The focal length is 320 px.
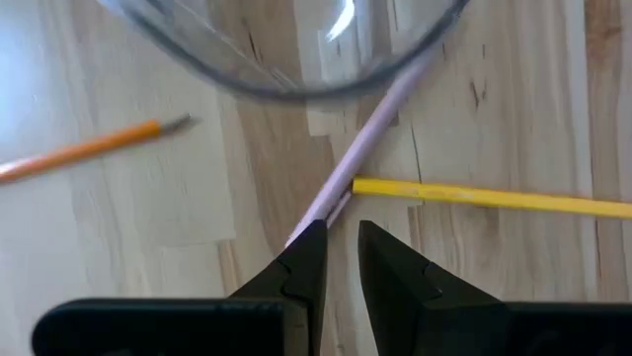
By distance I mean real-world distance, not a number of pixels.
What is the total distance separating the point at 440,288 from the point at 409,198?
0.326 ft

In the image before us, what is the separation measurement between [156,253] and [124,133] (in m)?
0.07

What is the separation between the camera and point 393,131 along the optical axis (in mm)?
157

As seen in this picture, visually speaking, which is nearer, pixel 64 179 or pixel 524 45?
pixel 524 45

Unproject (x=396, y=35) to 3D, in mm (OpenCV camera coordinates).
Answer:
(37, -70, 152)

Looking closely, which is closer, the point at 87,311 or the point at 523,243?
the point at 87,311

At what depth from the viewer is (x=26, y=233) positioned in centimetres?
17.5

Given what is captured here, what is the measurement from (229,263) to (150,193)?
56 mm

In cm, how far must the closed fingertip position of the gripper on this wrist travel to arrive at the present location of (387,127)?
7.0

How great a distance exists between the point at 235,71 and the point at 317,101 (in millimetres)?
44

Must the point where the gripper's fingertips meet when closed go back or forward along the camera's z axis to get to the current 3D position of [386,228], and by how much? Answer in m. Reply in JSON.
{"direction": "forward", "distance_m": 0.052}

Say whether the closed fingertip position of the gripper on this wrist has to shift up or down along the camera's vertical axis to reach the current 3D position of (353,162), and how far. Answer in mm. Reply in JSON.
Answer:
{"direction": "up", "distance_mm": 28}

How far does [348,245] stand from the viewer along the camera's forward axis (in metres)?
0.16

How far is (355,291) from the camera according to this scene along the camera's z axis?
16.6cm

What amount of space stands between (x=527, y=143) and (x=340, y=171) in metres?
0.09

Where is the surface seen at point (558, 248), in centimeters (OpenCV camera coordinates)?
(11.9, 3.3, 15.6)

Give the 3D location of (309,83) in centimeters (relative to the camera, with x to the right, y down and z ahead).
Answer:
(-0.4, -4.8, 15.7)

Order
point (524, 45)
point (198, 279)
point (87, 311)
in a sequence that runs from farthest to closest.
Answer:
point (198, 279) > point (524, 45) > point (87, 311)

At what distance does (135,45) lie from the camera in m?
0.16

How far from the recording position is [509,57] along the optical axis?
0.491 feet

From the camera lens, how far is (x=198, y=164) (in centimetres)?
16.5

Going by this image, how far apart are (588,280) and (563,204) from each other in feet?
0.14

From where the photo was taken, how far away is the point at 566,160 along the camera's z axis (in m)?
0.15

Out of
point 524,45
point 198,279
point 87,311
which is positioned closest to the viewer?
point 87,311

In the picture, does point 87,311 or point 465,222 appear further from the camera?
point 465,222

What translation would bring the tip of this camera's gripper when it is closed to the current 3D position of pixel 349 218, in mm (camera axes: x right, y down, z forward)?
(5, 0, 53)

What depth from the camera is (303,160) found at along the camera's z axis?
161 millimetres
